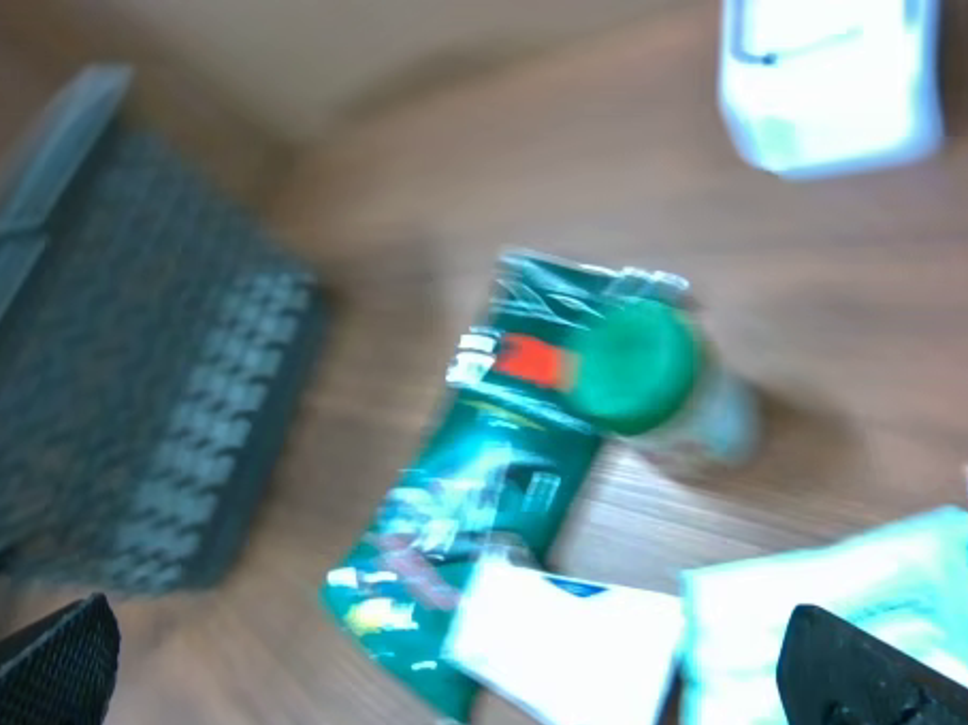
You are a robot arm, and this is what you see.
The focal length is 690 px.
Sweeping your eyes across the image from right to left, which do you reach first, the white pouch seen at x=902, y=578 or the teal packet seen at x=489, y=482? -> The white pouch
Would a gripper moving from the teal packet seen at x=489, y=482 to the white pouch seen at x=902, y=578 need to go leftward in the frame? -> No
In the OpenGL convention, where the camera looks down the negative z axis, which object has the more negative z value, the white pouch seen at x=902, y=578 or the teal packet seen at x=489, y=482? -> The teal packet
Does the round container seen at x=655, y=391 lie within pixel columns 0 to width / 2? -> No
Should a centred tool travel away from or towards the left side of the frame to grab the round container seen at x=655, y=391? -> Away from
